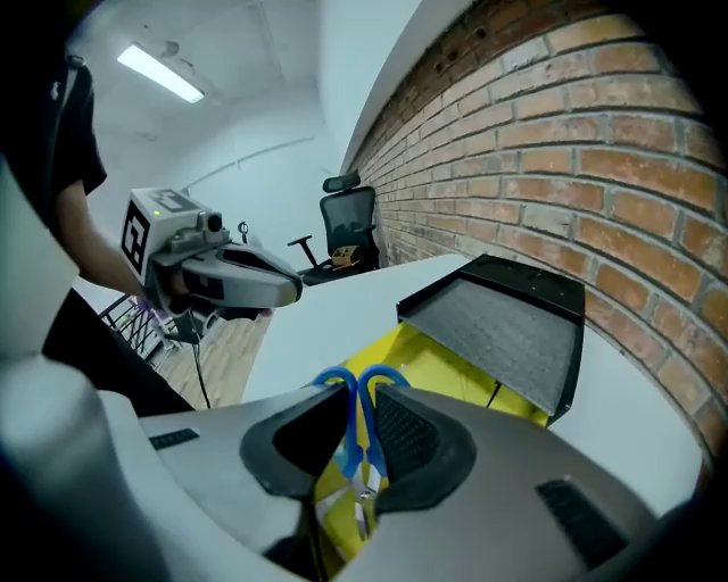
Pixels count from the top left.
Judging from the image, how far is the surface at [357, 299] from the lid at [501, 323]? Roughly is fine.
12 inches.
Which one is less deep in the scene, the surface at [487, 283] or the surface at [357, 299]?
The surface at [487, 283].
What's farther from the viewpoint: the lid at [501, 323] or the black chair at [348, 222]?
The black chair.
